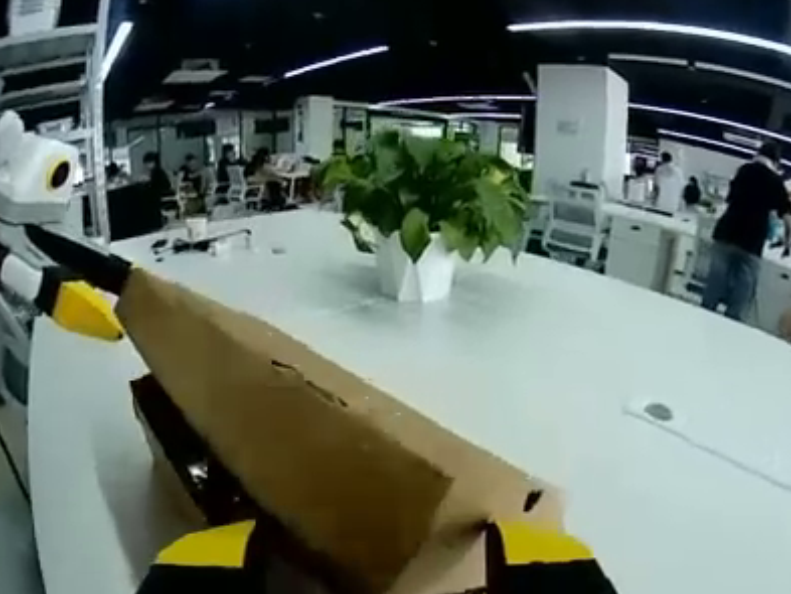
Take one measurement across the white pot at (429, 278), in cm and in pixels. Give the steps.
Actual size ≈ 13.2 cm
Edge pixels: (379, 266), (453, 266)
Apparent size = 453 − 379 = 74 px
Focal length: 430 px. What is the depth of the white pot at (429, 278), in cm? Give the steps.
Depth = focal length × actual size / apparent size = 430 × 13.2 / 74 = 76.7 cm
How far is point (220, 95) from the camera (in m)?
5.589
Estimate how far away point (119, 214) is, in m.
2.161
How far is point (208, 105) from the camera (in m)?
5.599
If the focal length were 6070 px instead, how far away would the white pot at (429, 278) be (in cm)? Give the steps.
Depth = focal length × actual size / apparent size = 6070 × 13.2 / 74 = 1082.8 cm
